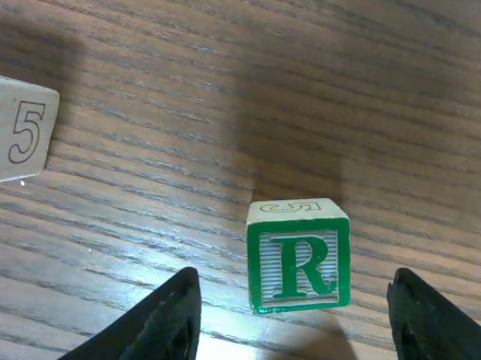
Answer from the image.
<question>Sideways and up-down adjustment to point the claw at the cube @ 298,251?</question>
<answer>0.002 metres right and 0.005 metres up</answer>
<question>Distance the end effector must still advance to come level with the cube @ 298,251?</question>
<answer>about 0.009 metres</answer>
